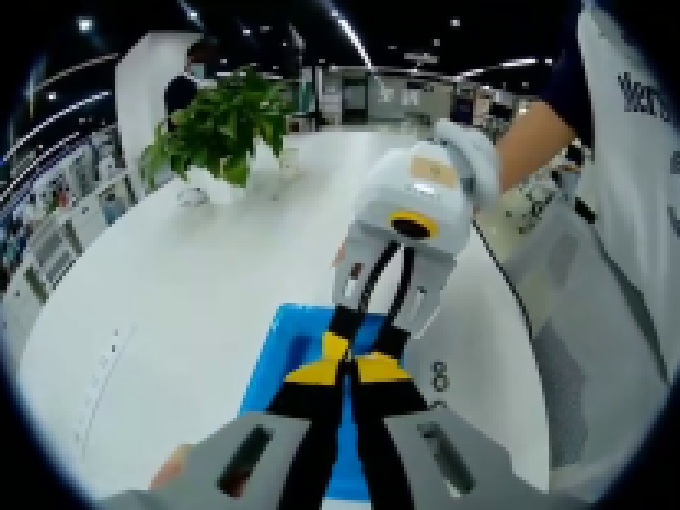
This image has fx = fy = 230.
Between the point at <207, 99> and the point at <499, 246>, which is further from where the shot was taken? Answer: the point at <499, 246>
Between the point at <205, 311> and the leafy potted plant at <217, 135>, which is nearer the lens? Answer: the point at <205, 311>
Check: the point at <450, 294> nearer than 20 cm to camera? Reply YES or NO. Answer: NO
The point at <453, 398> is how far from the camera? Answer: 17.6 cm
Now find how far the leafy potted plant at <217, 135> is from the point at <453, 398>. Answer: 57.2 cm
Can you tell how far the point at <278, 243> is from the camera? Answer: 39.2 cm
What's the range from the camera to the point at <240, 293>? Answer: 29.9 cm
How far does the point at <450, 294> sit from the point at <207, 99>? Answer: 64.1 cm
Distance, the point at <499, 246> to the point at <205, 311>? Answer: 204.0 cm
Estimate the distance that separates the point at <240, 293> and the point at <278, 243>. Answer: 12.5 cm
